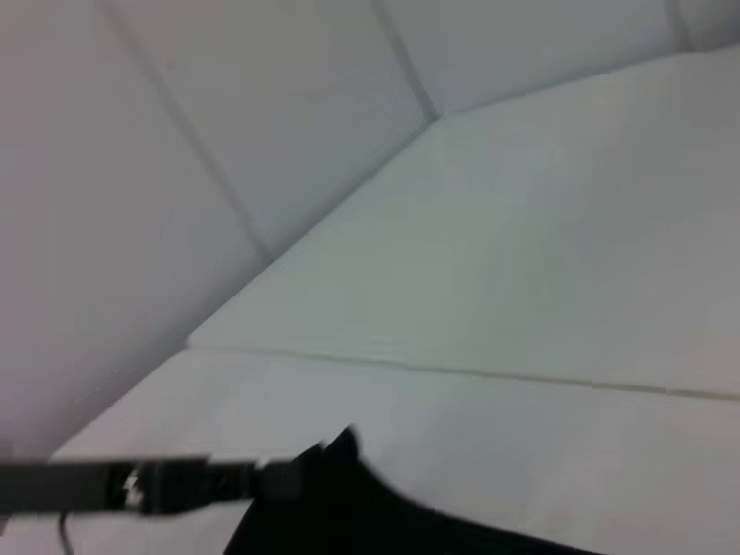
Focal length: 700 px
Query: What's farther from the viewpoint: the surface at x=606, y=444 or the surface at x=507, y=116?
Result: The surface at x=507, y=116
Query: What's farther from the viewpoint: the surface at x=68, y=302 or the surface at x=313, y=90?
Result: The surface at x=313, y=90
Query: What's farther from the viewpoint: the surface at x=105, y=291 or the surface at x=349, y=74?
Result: The surface at x=349, y=74
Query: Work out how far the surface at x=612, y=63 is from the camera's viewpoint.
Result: 36.7 in
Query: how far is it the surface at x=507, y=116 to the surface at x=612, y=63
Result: 5.9 in
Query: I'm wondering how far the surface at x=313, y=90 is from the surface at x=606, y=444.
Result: 28.8 in
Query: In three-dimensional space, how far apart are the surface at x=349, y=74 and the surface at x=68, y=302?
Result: 19.9 in
